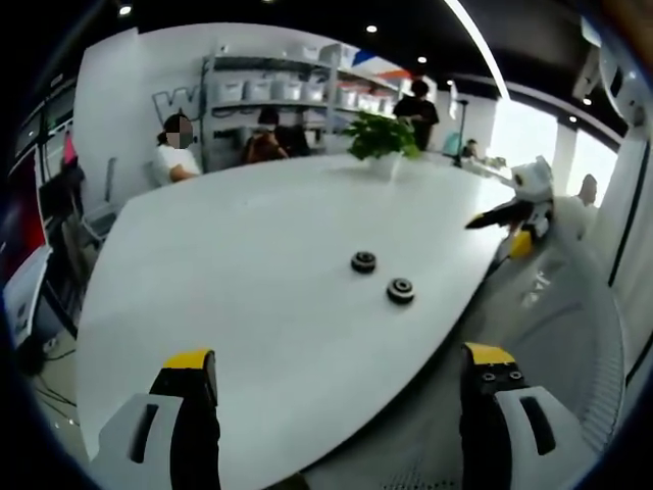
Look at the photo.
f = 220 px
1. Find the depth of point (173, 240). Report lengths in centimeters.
40.5 centimeters.
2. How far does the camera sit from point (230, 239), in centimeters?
42.0 centimeters.
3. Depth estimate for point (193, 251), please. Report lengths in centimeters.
37.4 centimeters.
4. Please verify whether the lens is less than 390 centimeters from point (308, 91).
Yep.
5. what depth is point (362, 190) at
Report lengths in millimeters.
735 millimeters.
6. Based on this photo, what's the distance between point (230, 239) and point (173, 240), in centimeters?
15.4 centimeters.
